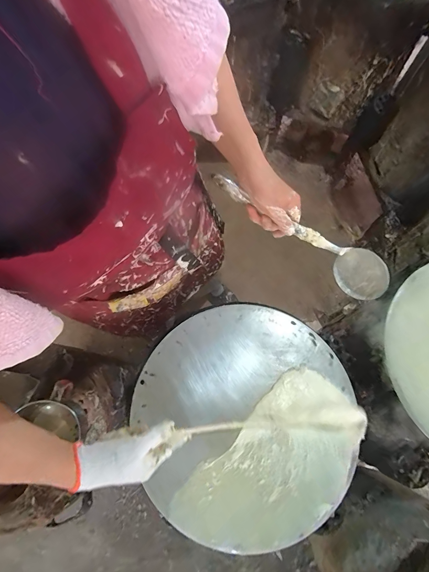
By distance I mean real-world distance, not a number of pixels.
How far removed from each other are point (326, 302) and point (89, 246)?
1327 millimetres

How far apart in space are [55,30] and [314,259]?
1360 millimetres

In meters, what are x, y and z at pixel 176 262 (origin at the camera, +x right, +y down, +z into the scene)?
(-0.065, -0.040, 0.511)

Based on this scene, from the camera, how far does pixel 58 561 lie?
116.3 cm

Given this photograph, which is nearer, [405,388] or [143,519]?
[405,388]

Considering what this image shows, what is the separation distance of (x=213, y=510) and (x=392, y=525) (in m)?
0.47

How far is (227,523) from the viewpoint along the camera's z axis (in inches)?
18.90

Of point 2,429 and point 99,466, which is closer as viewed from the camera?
point 2,429

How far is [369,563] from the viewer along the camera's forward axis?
0.65 meters

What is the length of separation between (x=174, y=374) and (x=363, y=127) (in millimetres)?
1267

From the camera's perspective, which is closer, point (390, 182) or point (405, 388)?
point (405, 388)

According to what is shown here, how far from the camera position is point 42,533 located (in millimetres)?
1193

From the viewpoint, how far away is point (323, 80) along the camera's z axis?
115.0 cm

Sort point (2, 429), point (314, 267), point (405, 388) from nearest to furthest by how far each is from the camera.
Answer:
point (2, 429) < point (405, 388) < point (314, 267)

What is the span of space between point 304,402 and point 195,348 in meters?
0.21

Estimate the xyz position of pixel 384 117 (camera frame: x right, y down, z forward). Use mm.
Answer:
(627, -621, 1114)

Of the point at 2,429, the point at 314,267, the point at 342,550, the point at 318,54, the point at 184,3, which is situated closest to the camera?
the point at 184,3

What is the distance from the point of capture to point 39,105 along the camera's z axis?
170mm

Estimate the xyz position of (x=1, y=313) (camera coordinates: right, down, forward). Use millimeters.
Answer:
(-154, 20, 217)

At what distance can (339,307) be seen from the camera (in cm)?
136.7

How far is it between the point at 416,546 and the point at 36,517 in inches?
30.34

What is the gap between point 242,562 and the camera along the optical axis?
110.0 cm

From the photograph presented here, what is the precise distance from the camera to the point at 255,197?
0.44 m
